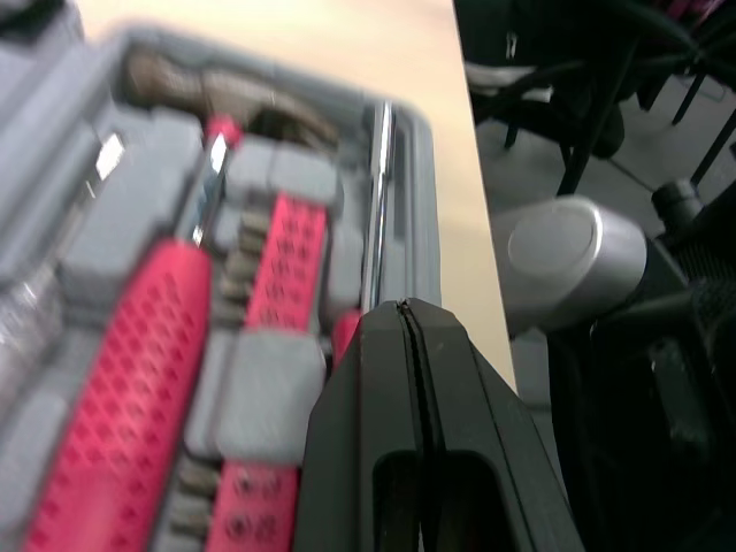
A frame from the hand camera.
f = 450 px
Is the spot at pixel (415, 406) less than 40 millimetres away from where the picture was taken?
no
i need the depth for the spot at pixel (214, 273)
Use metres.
0.123
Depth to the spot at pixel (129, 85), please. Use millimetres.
150
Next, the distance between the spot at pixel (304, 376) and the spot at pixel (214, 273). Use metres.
0.039
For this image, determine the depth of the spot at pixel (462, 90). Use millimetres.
225
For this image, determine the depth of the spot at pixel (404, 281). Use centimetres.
13.6
